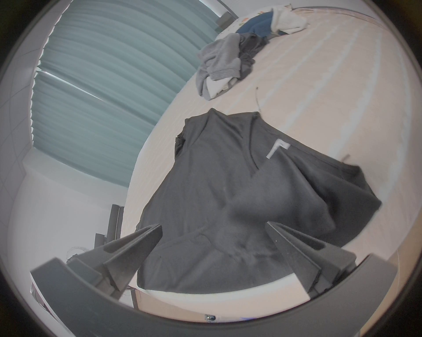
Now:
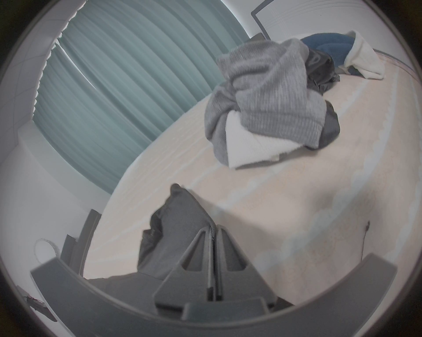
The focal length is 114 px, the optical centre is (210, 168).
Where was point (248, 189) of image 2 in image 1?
[219, 101]
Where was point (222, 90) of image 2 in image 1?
[201, 68]
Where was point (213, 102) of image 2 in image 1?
[198, 75]
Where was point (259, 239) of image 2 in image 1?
[223, 109]
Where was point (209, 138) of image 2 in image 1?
[200, 94]
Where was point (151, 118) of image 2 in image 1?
[149, 106]
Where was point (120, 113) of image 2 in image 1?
[120, 109]
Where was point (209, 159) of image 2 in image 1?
[203, 102]
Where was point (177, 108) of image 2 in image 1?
[170, 92]
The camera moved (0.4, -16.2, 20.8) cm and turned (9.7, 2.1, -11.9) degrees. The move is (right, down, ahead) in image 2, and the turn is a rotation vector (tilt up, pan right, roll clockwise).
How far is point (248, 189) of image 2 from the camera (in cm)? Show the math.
Match in image 1: (219, 101)
Lens distortion: too large to triangulate
Depth ≈ 13.2 cm
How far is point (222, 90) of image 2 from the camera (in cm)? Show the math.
Match in image 1: (201, 68)
Lens distortion: too large to triangulate
Depth ≈ 18.2 cm
